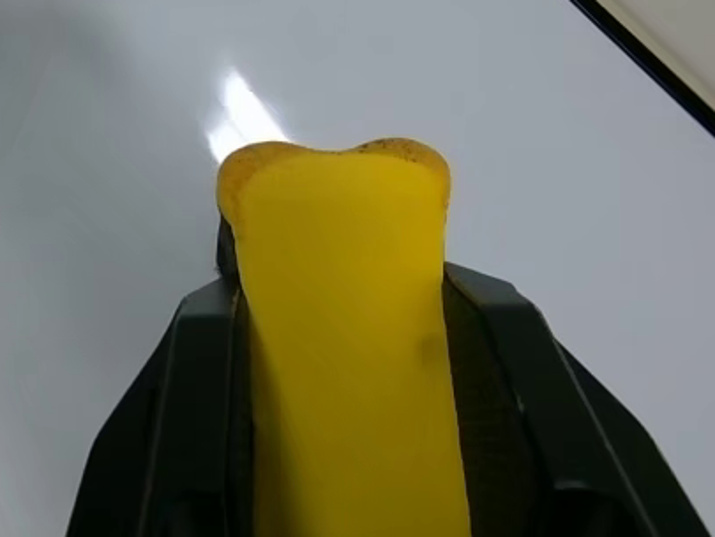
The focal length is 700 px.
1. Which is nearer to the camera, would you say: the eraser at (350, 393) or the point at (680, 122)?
the eraser at (350, 393)
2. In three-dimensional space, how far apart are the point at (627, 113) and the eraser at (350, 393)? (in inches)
5.0 in
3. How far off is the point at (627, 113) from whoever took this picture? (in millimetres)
181 mm
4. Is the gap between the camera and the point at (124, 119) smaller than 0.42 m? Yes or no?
yes
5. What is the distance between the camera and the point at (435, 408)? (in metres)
0.091 m
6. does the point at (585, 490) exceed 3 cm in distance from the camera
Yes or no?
yes
